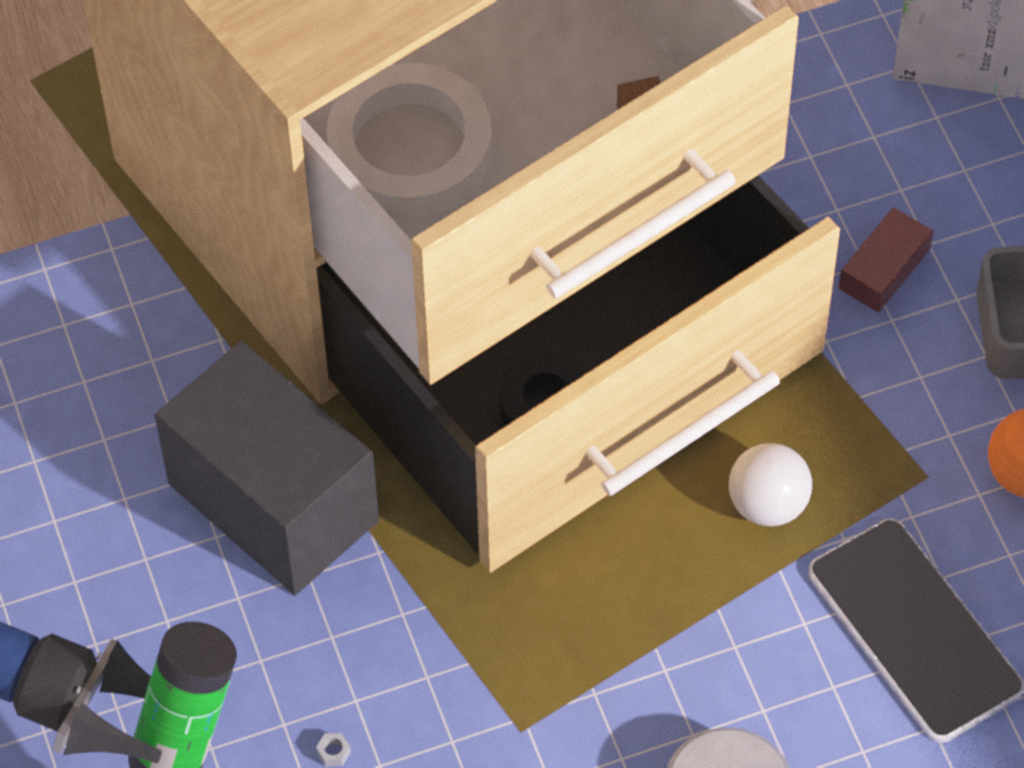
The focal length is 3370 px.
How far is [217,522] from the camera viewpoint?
2324mm

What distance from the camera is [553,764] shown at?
2.239 m

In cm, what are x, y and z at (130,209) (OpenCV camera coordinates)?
(-28.0, -12.8, 247.1)

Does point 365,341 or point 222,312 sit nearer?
point 365,341

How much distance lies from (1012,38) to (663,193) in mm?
393

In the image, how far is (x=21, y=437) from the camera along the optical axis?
7.785ft

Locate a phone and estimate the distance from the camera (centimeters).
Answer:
(916,630), 227.8 centimeters

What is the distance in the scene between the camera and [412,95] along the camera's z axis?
90.03 inches

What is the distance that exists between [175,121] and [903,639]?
60.7cm

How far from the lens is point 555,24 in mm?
2329

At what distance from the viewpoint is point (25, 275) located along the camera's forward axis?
2.443 metres

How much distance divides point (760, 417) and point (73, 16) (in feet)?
4.955

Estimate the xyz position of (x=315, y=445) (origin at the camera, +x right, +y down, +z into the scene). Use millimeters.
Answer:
(-131, 41, 2253)

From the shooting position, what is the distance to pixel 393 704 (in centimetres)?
226.3

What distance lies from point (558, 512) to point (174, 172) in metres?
0.366

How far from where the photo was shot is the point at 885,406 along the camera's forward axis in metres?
2.379

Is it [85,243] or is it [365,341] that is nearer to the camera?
[365,341]
